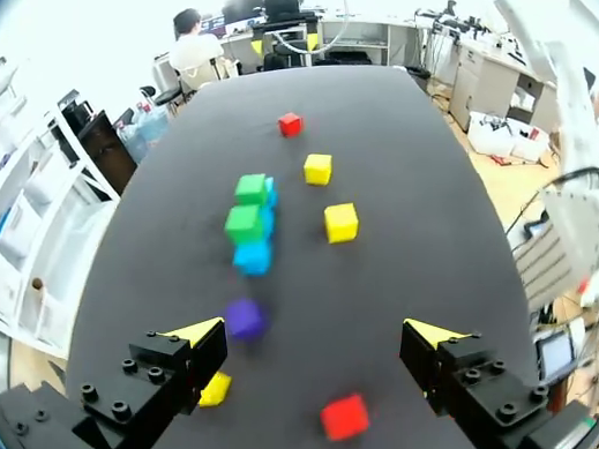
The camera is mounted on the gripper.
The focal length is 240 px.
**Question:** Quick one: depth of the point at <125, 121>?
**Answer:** About 167 centimeters

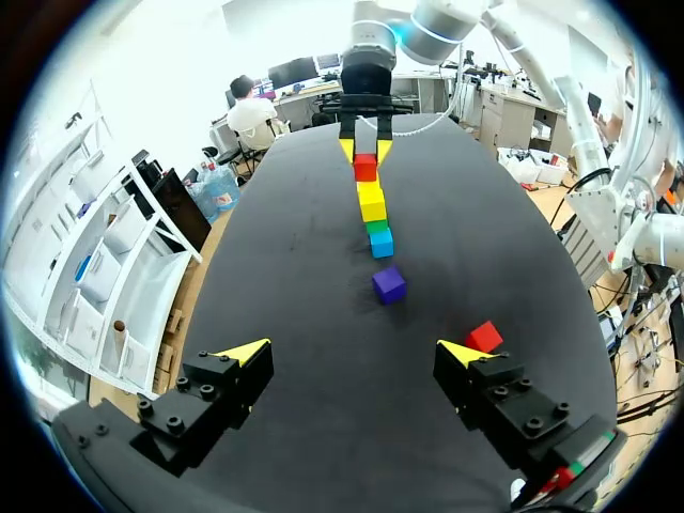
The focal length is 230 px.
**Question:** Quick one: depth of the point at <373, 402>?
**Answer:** About 21 centimeters

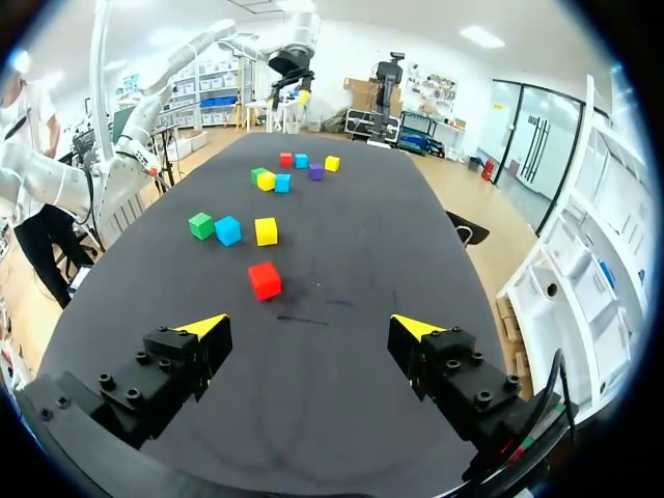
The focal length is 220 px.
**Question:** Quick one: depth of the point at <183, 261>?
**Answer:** About 28 centimeters

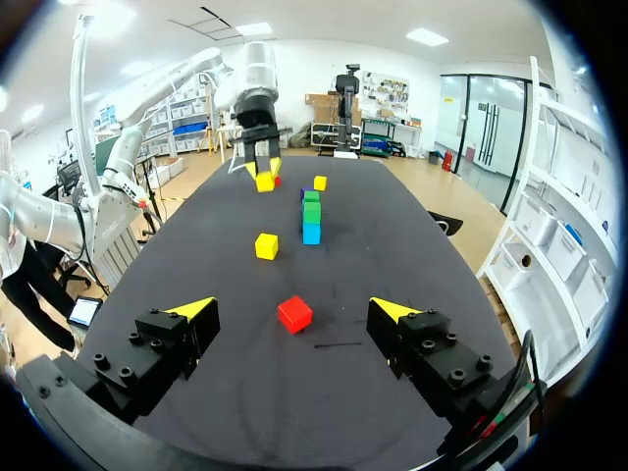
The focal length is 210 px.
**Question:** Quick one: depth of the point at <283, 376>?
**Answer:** About 19 centimeters

